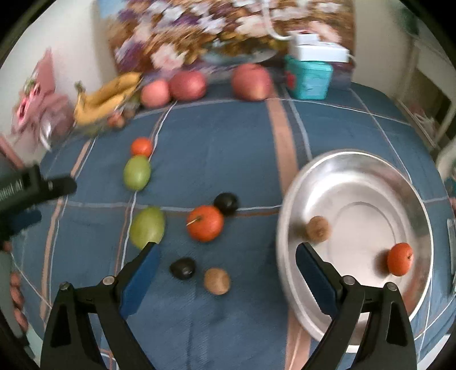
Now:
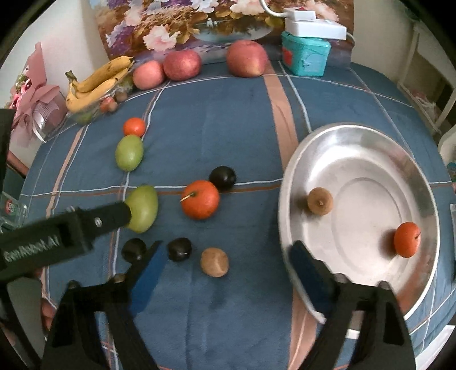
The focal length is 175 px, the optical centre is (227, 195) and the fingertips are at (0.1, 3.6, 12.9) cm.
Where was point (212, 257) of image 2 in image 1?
[215, 277]
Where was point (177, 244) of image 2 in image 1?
[182, 263]
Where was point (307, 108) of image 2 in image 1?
[308, 134]
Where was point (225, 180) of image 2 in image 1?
[228, 205]
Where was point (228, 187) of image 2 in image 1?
[231, 212]
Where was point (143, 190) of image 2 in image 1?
[150, 211]
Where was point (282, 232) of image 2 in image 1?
[280, 255]
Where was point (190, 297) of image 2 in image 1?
[192, 312]
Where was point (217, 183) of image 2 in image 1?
[220, 208]
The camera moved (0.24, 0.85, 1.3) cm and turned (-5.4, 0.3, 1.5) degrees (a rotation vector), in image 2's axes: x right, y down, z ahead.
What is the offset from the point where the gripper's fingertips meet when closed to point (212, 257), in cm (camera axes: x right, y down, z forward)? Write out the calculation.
Same point in image 1: (215, 277)
Lens distortion: small
With the camera's turn undone = (215, 277) rotated by (5.4, -0.3, -1.5) degrees = (216, 258)
Shift in x = 216 − 212 = 4 px, too small to triangulate
Estimated depth ≈ 13.9 cm
Right of the camera ≈ -1.2 cm
Down from the camera ≈ 5.2 cm
From the fingertips = (right, down, depth) − fingertips = (-1.2, 5.2, 13.9) − (0.1, 3.6, 12.9) = (-1.3, 1.6, 1.0) cm
Between the fingers? maybe
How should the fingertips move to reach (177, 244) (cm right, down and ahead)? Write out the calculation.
Same point in image 1: (182, 263)
Lens distortion: small
With the camera's turn undone = (182, 263) rotated by (5.4, -0.3, -1.5) degrees = (184, 246)
Shift in x = 184 − 177 = 7 px, too small to triangulate
Estimated depth ≈ 14.7 cm
Right of the camera ≈ -4.4 cm
Down from the camera ≈ 4.4 cm
From the fingertips = (right, down, depth) − fingertips = (-4.4, 4.4, 14.7) − (0.1, 3.6, 12.9) = (-4.5, 0.8, 1.8) cm
Between the fingers? no
